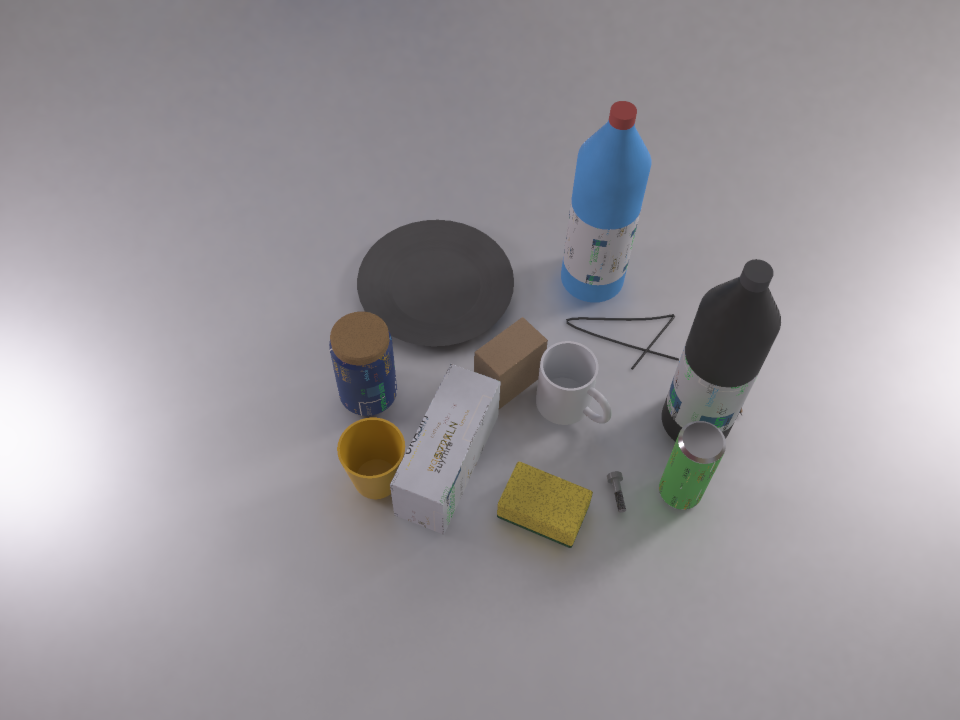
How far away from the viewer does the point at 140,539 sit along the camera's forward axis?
116.1 cm

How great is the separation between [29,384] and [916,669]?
1.12 meters

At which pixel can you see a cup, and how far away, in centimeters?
[371,455], 120.9 centimeters

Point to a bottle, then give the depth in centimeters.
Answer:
(605, 207), 118.7 centimeters

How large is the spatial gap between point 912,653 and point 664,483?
1.075 feet

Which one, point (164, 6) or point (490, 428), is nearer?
point (490, 428)

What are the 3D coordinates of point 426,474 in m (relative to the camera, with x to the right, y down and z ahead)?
(-0.060, 0.129, 1.115)

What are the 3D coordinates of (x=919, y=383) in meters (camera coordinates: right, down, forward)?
(0.574, 0.031, 1.293)

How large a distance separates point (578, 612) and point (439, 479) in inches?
8.63

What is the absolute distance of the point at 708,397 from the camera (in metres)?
1.13

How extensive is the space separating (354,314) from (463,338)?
18.1 cm

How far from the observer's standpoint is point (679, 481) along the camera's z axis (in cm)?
113.4

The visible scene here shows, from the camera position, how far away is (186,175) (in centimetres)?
146.2

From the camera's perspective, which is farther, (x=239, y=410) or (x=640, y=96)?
(x=640, y=96)

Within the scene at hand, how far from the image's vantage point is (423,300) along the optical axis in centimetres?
134.5

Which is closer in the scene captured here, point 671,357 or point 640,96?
point 671,357

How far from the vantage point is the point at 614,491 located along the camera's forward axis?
3.909 ft

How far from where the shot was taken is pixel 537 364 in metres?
1.25

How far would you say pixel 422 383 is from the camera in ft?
4.20
